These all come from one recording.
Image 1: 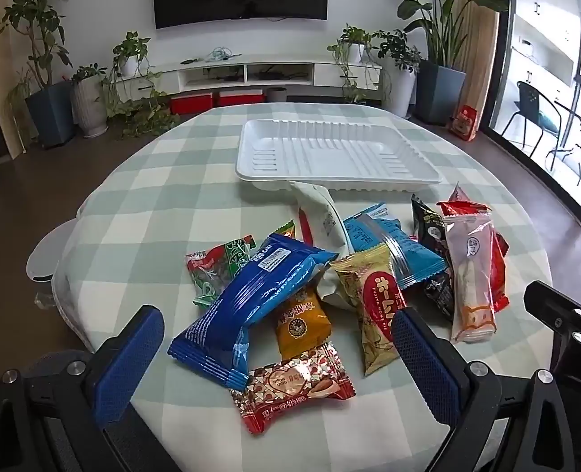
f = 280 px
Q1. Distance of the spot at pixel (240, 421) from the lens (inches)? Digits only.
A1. 6.4

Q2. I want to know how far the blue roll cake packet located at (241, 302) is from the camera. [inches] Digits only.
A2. 7.5

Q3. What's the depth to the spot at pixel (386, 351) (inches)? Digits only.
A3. 7.4

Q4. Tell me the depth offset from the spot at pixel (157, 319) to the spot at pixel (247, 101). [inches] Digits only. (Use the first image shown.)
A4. 82.3

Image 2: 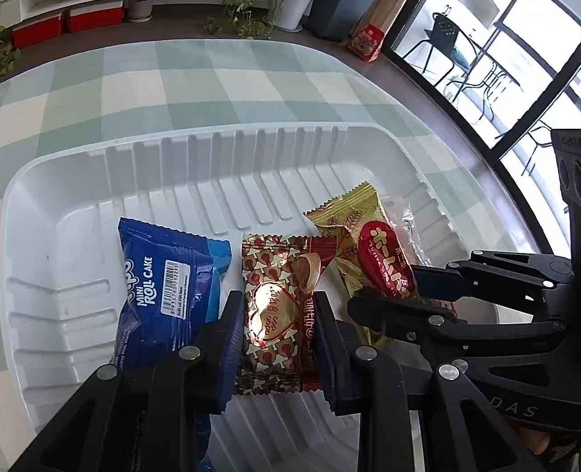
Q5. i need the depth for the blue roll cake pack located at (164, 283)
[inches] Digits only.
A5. 4.5

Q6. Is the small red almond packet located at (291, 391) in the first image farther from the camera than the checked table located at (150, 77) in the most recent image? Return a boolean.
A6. false

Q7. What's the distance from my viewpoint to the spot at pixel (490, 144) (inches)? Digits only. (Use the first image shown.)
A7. 83.8

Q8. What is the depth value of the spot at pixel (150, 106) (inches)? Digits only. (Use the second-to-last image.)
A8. 73.4

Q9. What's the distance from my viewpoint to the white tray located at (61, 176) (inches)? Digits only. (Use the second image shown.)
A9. 4.6

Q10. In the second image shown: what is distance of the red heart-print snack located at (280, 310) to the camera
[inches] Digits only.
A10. 4.7

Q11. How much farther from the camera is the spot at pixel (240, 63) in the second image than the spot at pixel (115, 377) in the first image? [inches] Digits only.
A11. 7.9

